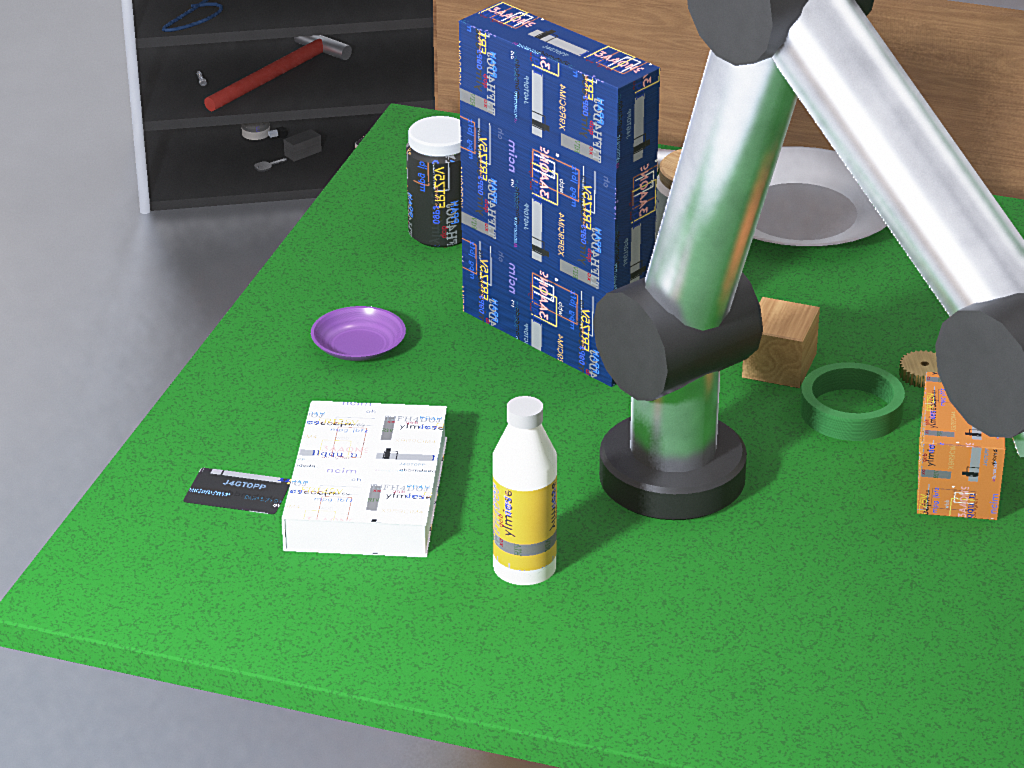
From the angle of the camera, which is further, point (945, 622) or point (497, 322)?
point (497, 322)

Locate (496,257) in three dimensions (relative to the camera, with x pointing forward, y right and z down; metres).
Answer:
(2.602, -0.015, -0.121)

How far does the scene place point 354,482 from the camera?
2372 millimetres

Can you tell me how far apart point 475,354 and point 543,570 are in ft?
1.19

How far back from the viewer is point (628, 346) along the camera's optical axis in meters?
2.32

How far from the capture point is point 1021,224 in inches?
110.77

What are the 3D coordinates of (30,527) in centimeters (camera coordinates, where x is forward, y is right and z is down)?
(385.3, -68.4, 20.4)

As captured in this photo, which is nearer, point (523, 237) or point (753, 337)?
point (753, 337)

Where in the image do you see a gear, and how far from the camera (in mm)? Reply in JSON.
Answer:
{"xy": [917, 367], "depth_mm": 2564}

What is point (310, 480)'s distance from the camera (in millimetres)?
2374

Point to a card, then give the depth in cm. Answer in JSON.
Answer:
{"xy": [237, 490], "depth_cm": 242.1}

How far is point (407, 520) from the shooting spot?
91.52 inches

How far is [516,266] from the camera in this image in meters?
2.59

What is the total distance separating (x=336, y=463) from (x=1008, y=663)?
0.61 metres

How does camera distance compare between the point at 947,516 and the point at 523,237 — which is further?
the point at 523,237

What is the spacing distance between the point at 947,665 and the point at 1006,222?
1.356ft

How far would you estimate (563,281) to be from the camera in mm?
2545

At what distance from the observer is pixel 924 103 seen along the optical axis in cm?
202.4

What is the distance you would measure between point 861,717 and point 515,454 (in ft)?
1.16
